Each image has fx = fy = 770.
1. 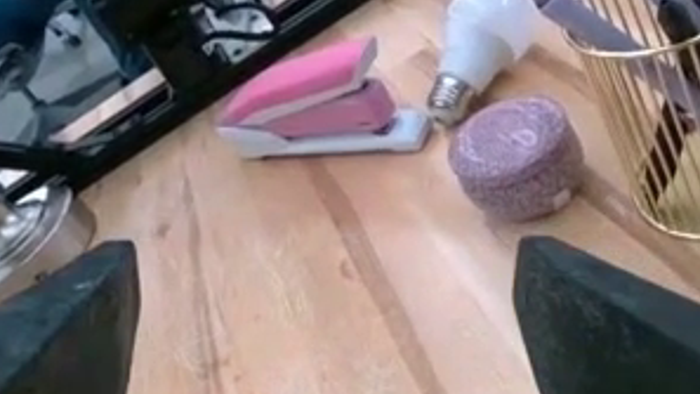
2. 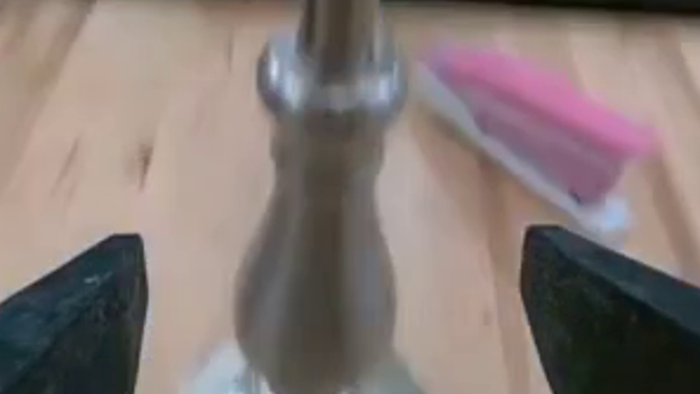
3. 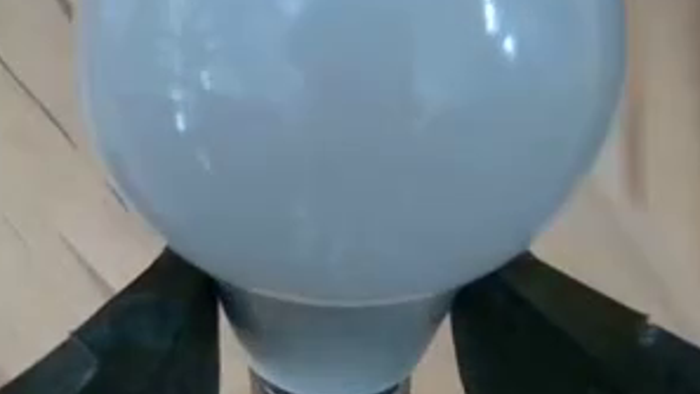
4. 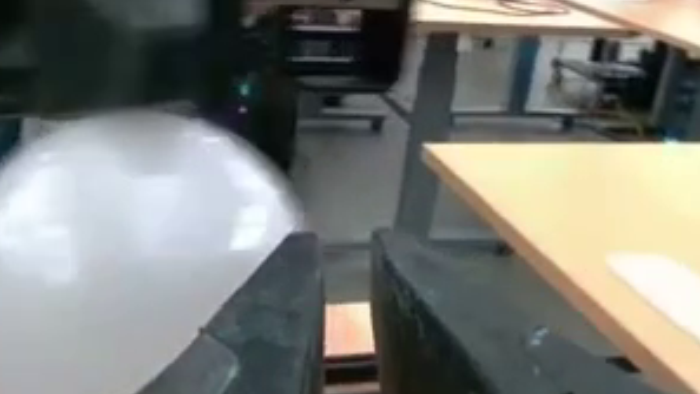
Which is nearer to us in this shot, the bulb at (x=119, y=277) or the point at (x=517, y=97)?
the bulb at (x=119, y=277)
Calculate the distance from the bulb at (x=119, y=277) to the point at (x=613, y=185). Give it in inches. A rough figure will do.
43 inches
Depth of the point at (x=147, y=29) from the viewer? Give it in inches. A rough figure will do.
4 inches
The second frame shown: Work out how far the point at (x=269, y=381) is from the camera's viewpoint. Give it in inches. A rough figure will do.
11 inches
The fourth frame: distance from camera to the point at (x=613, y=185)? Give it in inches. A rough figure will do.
44 inches
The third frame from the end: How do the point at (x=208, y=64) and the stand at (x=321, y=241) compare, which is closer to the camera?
the stand at (x=321, y=241)
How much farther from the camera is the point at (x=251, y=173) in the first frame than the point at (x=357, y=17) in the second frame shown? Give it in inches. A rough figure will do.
15 inches
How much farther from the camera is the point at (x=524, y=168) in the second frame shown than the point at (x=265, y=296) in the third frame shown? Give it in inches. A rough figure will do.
16 inches
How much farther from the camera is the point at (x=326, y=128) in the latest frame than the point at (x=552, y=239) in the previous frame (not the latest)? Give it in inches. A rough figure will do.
117 inches
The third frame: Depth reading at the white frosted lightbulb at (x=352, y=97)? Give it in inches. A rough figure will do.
3 inches
